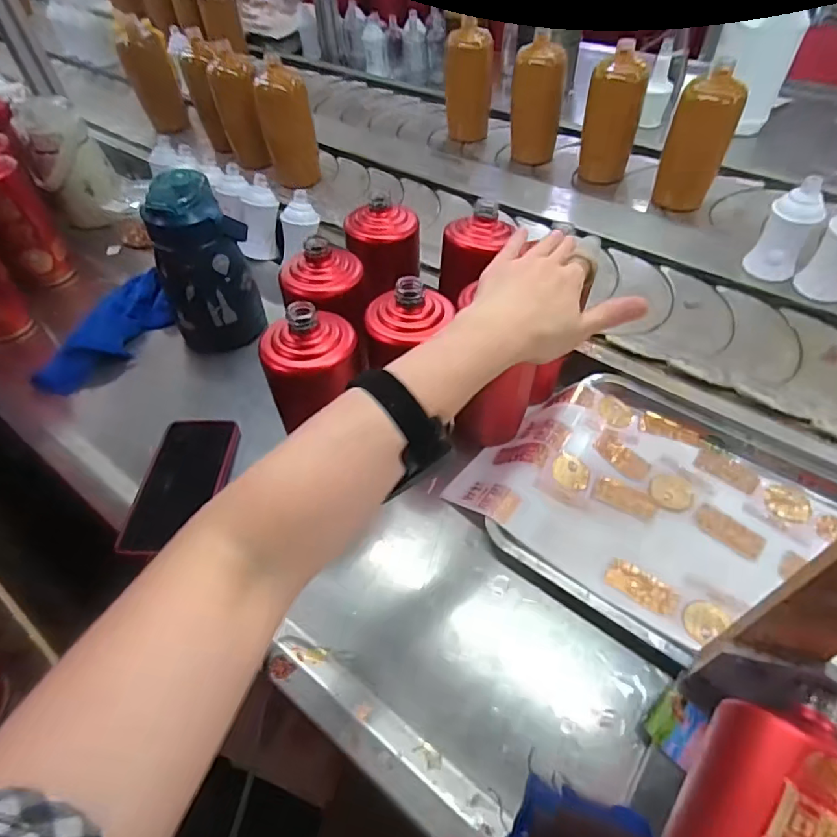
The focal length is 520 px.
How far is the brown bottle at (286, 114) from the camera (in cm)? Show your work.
Edge pixels: (272, 53), (300, 189)
Actual size: about 23.4 cm
Size in the image = sqrt((300 - 272)^2 + (189 - 53)^2) = 139 px
Depth = focal length * actual size / size in the image = 520 * 23.4 / 139 = 87.5 cm
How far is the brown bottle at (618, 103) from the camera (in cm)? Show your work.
Edge pixels: (629, 38), (596, 186)
Actual size: about 24.1 cm
Size in the image = sqrt((629 - 596)^2 + (186 - 38)^2) = 152 px
Depth = focal length * actual size / size in the image = 520 * 24.1 / 152 = 82.4 cm
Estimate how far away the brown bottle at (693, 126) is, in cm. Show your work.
Edge pixels: (727, 58), (672, 212)
Actual size: about 24.2 cm
Size in the image = sqrt((727 - 672)^2 + (212 - 58)^2) = 164 px
Depth = focal length * actual size / size in the image = 520 * 24.2 / 164 = 76.7 cm
